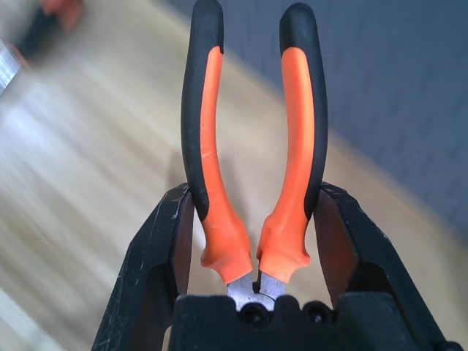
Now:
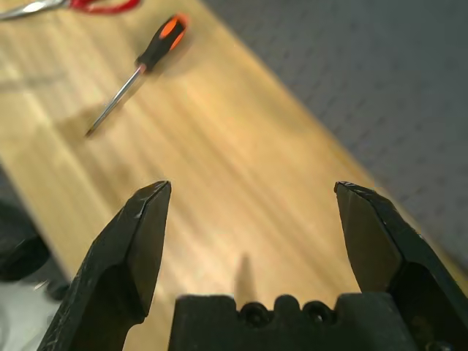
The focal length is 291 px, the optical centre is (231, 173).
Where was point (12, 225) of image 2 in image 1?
out of view
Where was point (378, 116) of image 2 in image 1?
[364, 94]
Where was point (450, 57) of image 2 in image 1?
out of view
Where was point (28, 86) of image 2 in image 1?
out of view
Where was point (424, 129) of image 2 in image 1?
[430, 104]
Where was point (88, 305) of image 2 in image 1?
on the gripper
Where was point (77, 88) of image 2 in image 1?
out of view
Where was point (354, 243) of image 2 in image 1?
on the gripper
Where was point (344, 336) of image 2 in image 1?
on the gripper
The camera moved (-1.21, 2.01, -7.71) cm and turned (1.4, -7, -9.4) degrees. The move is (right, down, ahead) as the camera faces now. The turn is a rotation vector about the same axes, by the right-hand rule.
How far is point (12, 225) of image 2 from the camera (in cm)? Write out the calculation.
Match in image 1: out of view, so can't triangulate
Depth ≈ 39.4 cm
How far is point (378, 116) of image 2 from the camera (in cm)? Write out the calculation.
Match in image 1: (364, 94)
Lens distortion: small
With the camera's turn undone = (364, 94) rotated by (-1.4, 7, 9.4) degrees = (420, 124)
Parallax in x = 420 - 378 = 42 px
Pixels from centre = 420 - 231 = 189 px
Depth = (focal length · move right - pixels from centre · move ahead) / parallax = (291 · (-1.21) - 189 · (-7.71)) / 42 = (-352.11 - (-1457.19)) / 42 = 1105.08 / 42 = 26.3 cm
